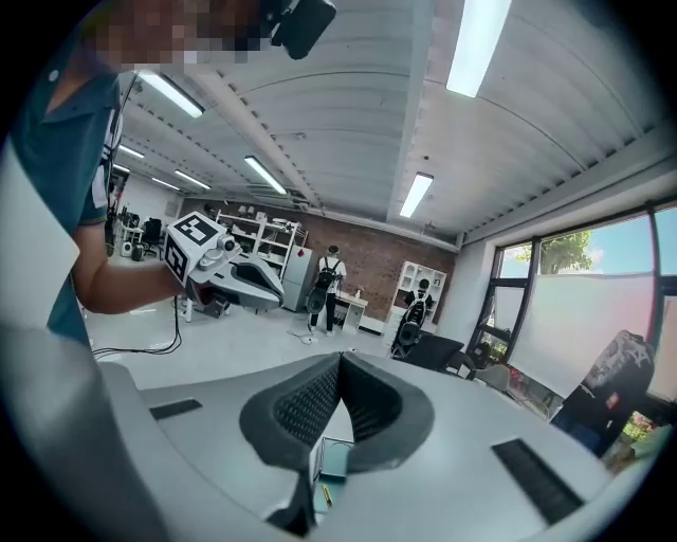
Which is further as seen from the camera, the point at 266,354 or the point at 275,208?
the point at 275,208

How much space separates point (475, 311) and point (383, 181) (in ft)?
10.930

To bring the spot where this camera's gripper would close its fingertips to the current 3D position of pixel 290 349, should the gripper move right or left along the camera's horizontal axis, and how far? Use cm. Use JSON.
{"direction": "left", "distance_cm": 82.2}

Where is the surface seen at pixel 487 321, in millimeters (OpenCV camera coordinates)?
(3033, 1001, 2577)

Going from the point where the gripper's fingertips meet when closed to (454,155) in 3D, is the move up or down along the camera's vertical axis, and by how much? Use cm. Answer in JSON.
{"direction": "up", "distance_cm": 160.5}

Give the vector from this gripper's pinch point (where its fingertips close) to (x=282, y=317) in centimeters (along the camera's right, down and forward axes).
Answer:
(-139.7, 100.2, 354.5)

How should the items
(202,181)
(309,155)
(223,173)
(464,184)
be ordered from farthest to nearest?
(202,181) → (223,173) → (309,155) → (464,184)

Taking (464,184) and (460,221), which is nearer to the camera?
(464,184)

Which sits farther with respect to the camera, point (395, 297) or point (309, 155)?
point (395, 297)

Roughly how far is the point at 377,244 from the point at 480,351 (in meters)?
3.578

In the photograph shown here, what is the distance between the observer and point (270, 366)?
1.834m

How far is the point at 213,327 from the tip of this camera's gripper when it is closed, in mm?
3008

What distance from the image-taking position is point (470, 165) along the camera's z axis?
1587 millimetres

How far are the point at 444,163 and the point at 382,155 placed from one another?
0.938 metres

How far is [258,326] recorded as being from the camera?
2768 millimetres

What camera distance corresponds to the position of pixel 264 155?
2829 mm

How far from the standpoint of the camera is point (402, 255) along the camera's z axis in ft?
14.260

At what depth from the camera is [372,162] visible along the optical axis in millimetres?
2360

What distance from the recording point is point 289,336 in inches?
112.00

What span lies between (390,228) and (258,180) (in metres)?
4.166

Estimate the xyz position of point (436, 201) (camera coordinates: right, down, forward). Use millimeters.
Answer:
(1907, -1439, 2789)

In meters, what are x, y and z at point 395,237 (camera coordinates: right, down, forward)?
(1.535, -1.017, 4.393)

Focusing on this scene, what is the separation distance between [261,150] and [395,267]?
434.1cm

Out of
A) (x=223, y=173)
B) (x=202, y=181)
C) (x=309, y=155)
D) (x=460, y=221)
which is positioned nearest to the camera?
(x=309, y=155)

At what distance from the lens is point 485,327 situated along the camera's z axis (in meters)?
2.495

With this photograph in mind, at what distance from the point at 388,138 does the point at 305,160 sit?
177.9 cm

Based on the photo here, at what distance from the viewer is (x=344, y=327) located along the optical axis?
12.948 ft
